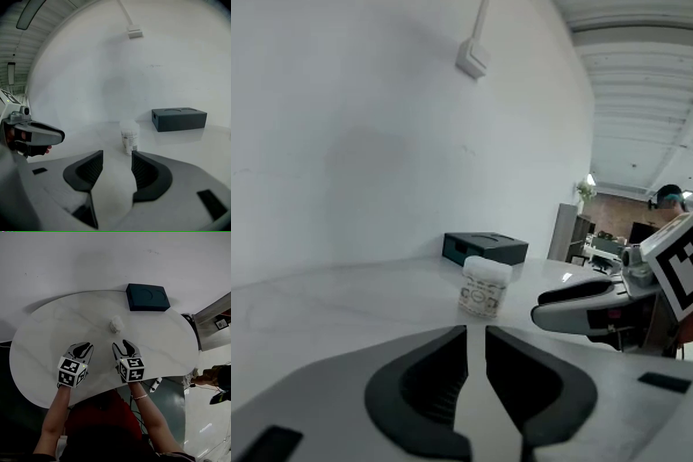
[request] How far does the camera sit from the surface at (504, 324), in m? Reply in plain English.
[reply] The camera's distance to the surface at (504, 324) comes out to 0.239 m.
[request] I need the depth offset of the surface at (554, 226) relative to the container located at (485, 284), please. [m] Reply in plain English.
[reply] The extra depth of the surface at (554, 226) over the container located at (485, 284) is 0.946 m.
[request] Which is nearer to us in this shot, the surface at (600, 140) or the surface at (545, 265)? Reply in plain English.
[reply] Of the surface at (600, 140) and the surface at (545, 265), the shallower in depth is the surface at (545, 265).
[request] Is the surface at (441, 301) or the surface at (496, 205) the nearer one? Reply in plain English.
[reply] Comparing the surface at (441, 301) and the surface at (496, 205), the smaller distance from the camera belongs to the surface at (441, 301).
